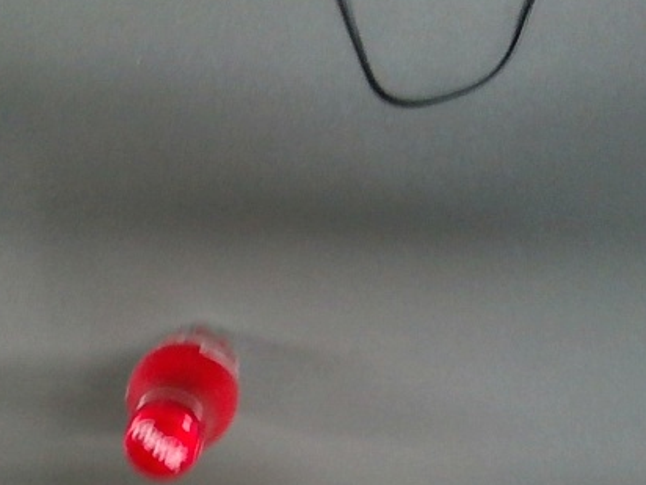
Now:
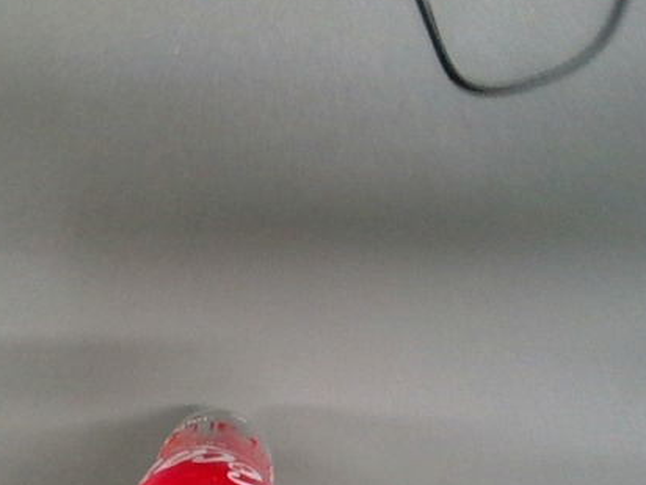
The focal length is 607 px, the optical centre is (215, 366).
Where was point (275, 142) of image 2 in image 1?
[223, 142]
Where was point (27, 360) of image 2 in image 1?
[1, 330]
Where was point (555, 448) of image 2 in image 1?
[467, 416]
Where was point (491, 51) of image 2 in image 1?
[410, 69]
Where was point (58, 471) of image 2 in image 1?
[27, 432]
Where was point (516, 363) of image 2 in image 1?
[432, 340]
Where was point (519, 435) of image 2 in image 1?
[435, 404]
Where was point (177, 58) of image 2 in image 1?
[139, 67]
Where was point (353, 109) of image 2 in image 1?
[291, 115]
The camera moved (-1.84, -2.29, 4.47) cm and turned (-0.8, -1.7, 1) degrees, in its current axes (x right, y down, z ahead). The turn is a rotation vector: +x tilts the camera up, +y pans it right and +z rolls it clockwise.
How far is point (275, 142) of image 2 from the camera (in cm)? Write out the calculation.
In image 1: (223, 142)
Lens distortion: small
With the camera's turn undone = (223, 142) rotated by (0.8, 1.7, -1) degrees = (237, 132)
Disparity in x = 237 - 275 = -38 px
Pixels from centre = 237 - 215 = 22 px
Depth = (focal length · move right - pixels from centre · move ahead) / disparity = (607 · (-1.84) - 22 · 4.47) / (-38) = (-1116.88 - 98.34) / (-38) = -1215.22 / (-38) = 32.0 cm
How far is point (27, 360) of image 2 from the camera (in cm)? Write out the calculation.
In image 1: (1, 330)
Lens distortion: small
With the camera's turn undone = (1, 330) rotated by (0.8, 1.7, -1) degrees = (20, 325)
Disparity in y = 325 - 360 = -35 px
Pixels from centre = 325 - 366 = -41 px
Depth = (focal length · move down - pixels from centre · move ahead) / disparity = (607 · (-2.29) - (-41) · 4.47) / (-35) = (-1390.03 - (-183.27)) / (-35) = -1206.76 / (-35) = 34.5 cm
